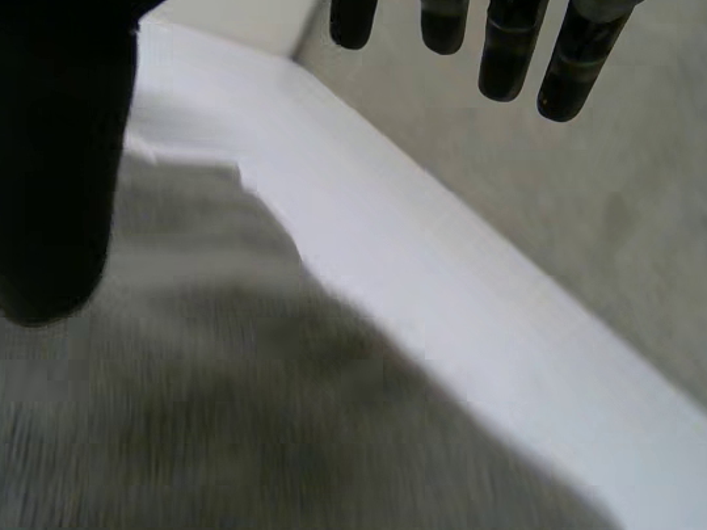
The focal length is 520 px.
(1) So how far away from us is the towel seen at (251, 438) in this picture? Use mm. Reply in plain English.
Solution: From the lens, the towel seen at (251, 438) is about 228 mm away.
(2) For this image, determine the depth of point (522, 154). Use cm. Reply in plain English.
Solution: The distance between the lens and point (522, 154) is 66.3 cm.
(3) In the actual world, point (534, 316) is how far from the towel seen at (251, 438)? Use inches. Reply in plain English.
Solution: The distance of point (534, 316) from the towel seen at (251, 438) is about 14.1 in.
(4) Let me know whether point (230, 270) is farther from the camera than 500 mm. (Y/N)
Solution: N
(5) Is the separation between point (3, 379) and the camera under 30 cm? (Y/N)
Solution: Y
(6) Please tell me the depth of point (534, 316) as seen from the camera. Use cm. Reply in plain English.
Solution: Point (534, 316) has a depth from the camera of 50.9 cm.
